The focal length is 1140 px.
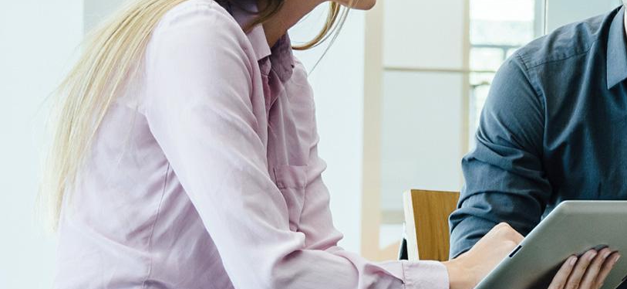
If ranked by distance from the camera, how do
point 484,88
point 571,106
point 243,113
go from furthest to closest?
point 484,88, point 571,106, point 243,113

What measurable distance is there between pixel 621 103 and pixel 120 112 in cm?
80

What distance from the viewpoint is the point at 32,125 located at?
3.03m

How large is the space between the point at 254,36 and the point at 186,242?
0.87ft

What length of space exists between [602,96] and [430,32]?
169cm

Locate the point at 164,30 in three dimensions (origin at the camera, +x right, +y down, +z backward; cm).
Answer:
(-16, -13, -129)

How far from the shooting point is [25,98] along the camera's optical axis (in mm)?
3082

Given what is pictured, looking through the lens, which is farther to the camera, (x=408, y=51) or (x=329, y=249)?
(x=408, y=51)

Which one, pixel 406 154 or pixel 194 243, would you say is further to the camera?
pixel 406 154

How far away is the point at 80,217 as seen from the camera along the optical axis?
1.36 m

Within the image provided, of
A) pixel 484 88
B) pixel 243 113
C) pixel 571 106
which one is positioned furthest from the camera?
pixel 484 88

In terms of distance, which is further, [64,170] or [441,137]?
[441,137]

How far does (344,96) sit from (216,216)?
7.47ft

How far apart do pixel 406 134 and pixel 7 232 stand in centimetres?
112

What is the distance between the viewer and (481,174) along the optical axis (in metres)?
1.74

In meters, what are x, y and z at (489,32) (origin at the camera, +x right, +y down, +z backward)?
(0.53, -0.33, -3.38)

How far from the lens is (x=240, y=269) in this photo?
1.23m

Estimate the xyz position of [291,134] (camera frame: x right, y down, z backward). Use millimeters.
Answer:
(-28, -13, -1544)

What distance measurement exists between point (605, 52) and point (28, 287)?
186 cm

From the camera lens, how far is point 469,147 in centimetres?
329

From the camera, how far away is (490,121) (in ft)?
5.86

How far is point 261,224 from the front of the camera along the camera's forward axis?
1.22 meters

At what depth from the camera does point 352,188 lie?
3463 millimetres
